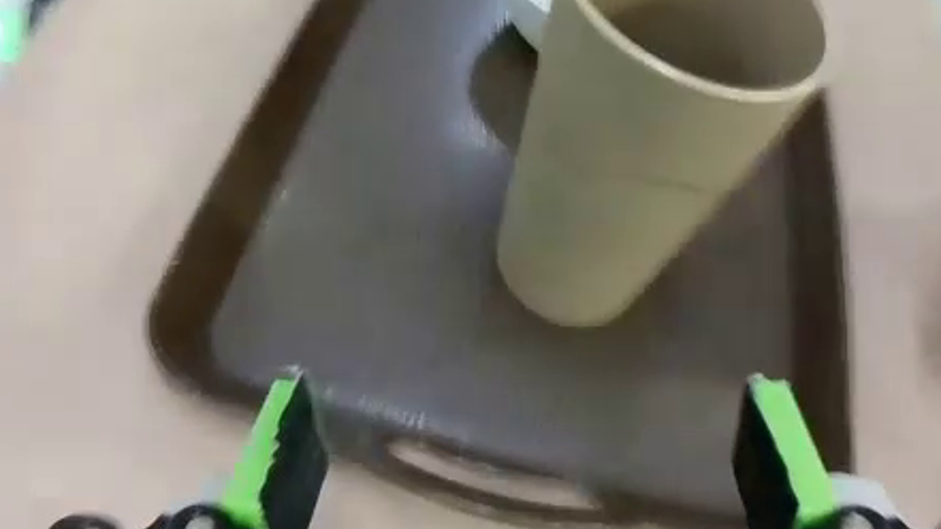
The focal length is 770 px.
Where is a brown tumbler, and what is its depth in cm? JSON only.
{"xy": [709, 47], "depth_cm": 26.8}
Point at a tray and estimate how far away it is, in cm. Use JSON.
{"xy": [333, 257], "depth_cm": 31.9}
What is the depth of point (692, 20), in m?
0.266
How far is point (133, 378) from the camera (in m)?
0.271
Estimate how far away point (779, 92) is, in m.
0.197
